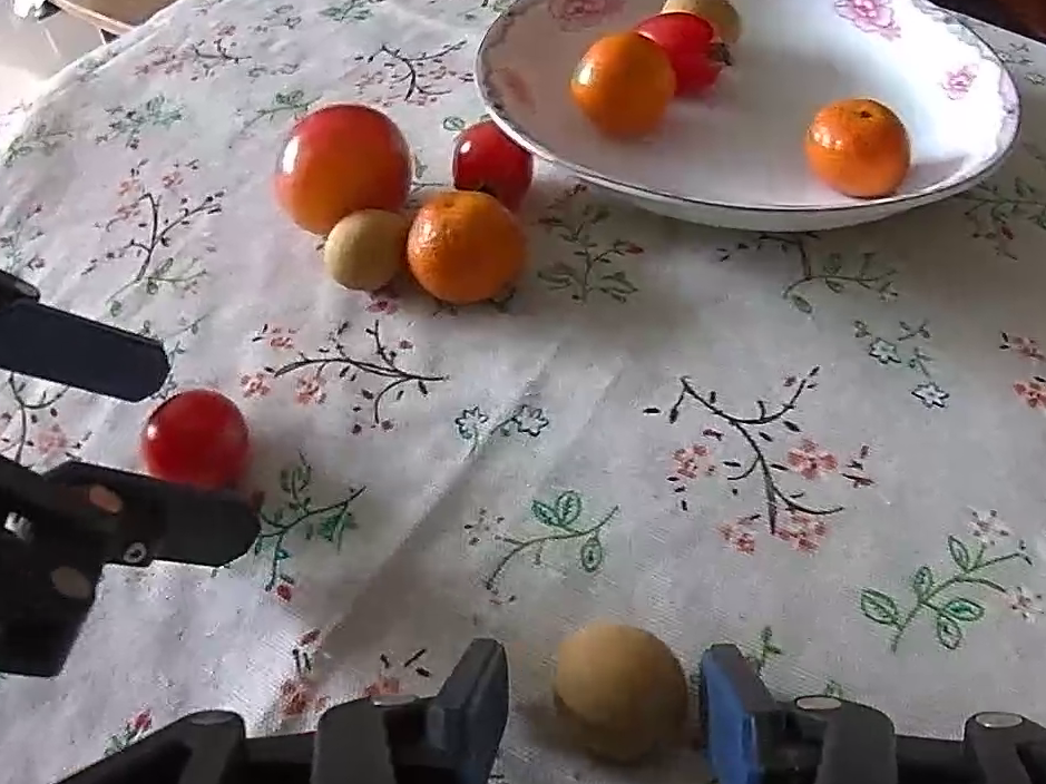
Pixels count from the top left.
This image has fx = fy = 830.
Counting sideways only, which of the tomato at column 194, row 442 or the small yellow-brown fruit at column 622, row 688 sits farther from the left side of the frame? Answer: The small yellow-brown fruit.
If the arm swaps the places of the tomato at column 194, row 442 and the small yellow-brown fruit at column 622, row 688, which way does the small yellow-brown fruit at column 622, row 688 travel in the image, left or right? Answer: Left.
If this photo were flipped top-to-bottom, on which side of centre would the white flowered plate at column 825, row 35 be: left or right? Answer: Right.
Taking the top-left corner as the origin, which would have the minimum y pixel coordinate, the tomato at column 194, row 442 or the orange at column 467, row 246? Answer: The orange.
